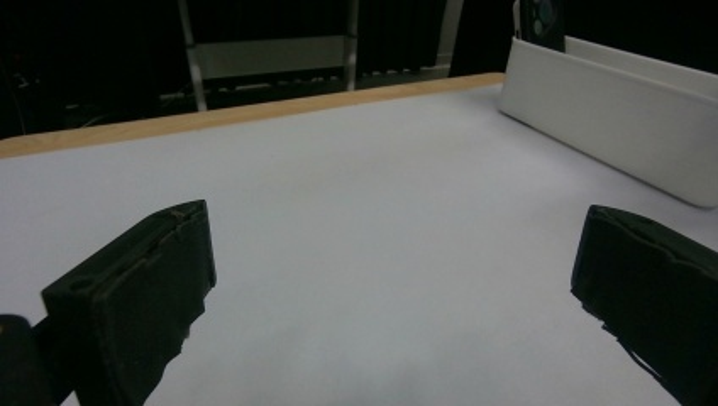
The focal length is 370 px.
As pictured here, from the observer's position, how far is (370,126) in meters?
0.438

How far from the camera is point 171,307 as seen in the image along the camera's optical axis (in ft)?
0.240

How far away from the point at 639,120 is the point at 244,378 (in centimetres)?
41.2

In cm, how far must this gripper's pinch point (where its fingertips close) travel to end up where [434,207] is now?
21.0

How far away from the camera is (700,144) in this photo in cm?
32.2

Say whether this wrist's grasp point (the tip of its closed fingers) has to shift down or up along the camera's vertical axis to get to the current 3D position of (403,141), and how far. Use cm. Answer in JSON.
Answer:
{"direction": "up", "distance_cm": 7.6}

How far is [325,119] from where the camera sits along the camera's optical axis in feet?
1.455

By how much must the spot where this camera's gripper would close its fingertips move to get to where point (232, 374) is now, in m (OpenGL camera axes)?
(-0.074, -0.081, -0.073)

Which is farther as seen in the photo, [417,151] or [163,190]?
[417,151]

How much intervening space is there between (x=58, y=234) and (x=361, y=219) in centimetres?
21.7

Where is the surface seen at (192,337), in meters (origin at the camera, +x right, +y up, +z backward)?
(-0.091, -0.074, -0.200)

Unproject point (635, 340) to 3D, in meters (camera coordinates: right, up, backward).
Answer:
(0.058, -0.029, -0.075)

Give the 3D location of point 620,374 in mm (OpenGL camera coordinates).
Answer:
(145, -95, -201)

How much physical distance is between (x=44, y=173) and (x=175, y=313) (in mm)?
333

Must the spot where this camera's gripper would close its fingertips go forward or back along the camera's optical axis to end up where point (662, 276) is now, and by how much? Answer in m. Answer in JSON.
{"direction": "back", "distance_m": 0.043}

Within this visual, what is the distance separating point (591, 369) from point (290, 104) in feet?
1.514

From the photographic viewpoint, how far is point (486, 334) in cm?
21.6

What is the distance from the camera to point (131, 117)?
63.01 inches

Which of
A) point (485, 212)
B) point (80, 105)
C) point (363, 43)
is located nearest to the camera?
point (485, 212)

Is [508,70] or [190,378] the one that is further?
[508,70]

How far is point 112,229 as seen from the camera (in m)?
0.264

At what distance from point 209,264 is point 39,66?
202.4cm

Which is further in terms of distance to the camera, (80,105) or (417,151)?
(80,105)

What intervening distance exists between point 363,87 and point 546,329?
7.446 feet

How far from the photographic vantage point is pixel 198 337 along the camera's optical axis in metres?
0.201

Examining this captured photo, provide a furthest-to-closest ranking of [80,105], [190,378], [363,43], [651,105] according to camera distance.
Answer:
[363,43]
[80,105]
[651,105]
[190,378]

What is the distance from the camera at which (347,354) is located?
0.655ft
